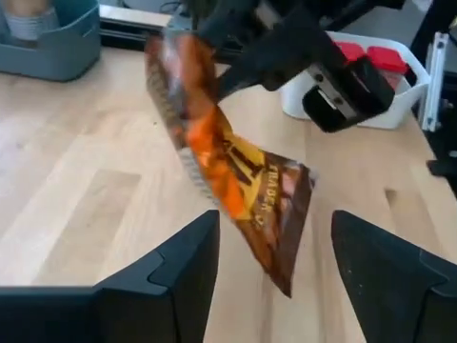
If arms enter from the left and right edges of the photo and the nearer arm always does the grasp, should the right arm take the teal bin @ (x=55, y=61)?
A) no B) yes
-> A
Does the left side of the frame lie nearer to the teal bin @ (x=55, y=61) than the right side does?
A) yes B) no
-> A
